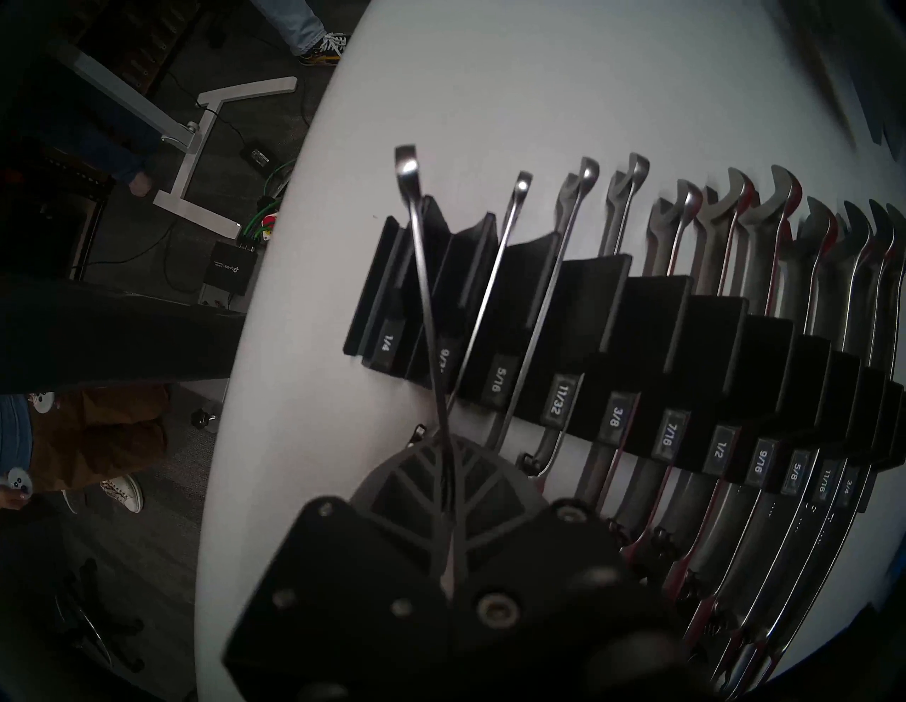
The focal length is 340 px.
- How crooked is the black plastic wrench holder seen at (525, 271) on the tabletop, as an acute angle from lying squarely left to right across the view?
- 72°
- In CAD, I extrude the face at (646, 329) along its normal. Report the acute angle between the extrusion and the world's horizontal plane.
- 59°
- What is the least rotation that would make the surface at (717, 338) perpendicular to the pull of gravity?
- 42°
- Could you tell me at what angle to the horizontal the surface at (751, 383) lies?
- 29°
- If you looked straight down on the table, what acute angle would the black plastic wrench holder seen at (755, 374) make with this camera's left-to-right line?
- 78°
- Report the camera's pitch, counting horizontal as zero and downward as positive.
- 86°
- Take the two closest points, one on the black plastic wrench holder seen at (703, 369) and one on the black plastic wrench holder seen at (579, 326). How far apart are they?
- 2 centimetres
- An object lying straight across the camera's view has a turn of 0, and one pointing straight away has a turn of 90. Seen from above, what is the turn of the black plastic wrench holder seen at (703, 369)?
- 77°
